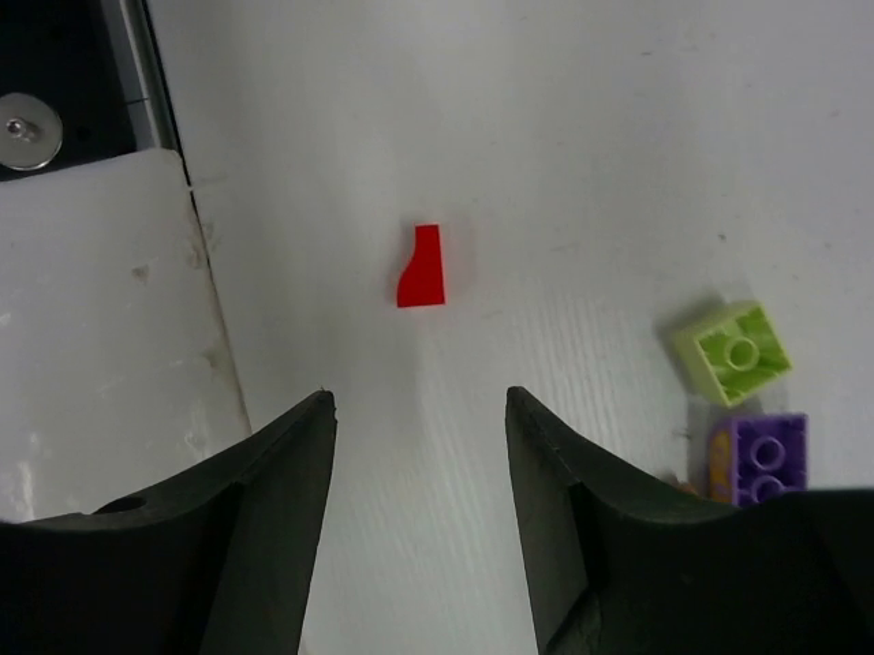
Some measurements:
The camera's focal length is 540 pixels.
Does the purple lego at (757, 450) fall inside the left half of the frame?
no
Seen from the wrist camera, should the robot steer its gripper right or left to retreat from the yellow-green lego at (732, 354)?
left
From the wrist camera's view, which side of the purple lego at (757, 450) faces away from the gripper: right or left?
right
